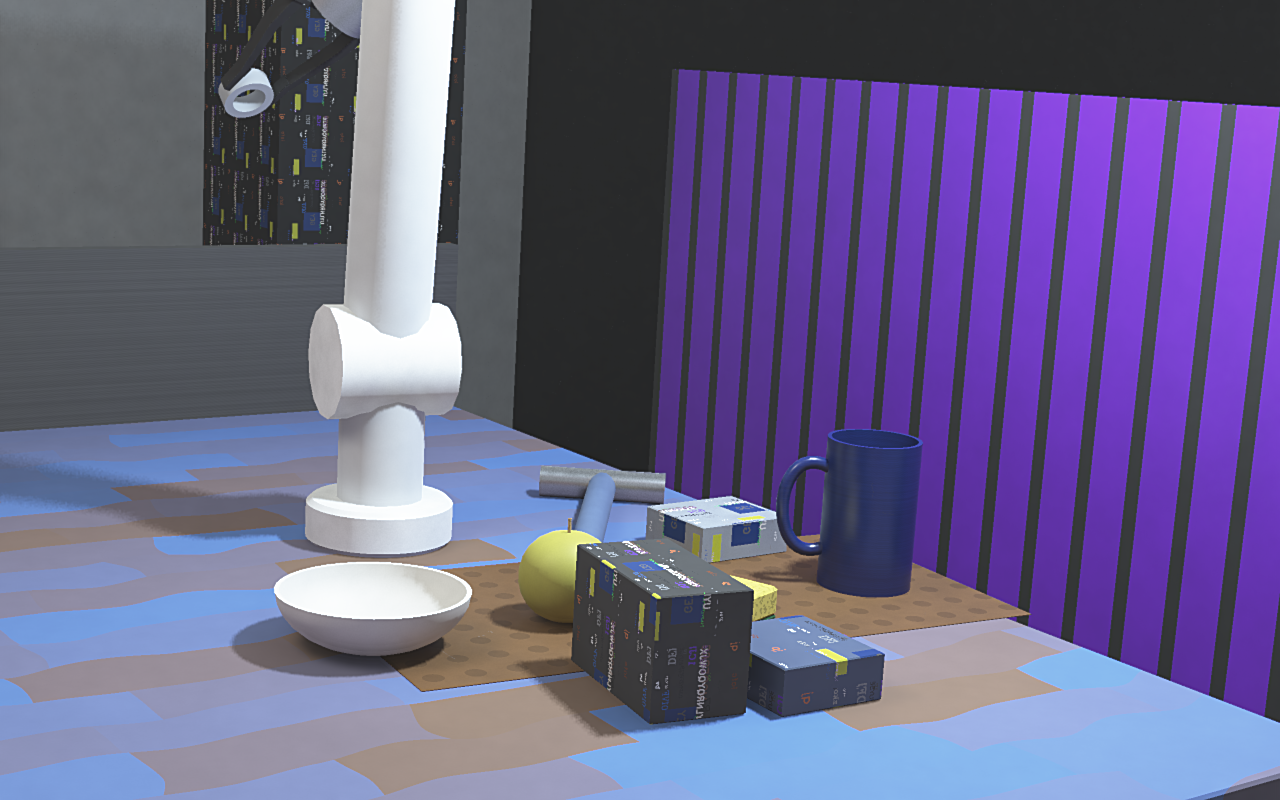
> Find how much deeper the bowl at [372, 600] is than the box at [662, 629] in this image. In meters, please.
0.17 metres
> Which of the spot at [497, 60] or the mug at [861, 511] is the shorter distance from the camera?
the mug at [861, 511]
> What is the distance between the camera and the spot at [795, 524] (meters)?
1.99 metres
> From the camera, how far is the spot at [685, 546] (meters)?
1.43 metres
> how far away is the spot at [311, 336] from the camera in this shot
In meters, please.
1.42 metres
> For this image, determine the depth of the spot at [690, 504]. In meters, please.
1.48 metres
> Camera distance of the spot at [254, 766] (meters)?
0.97 metres
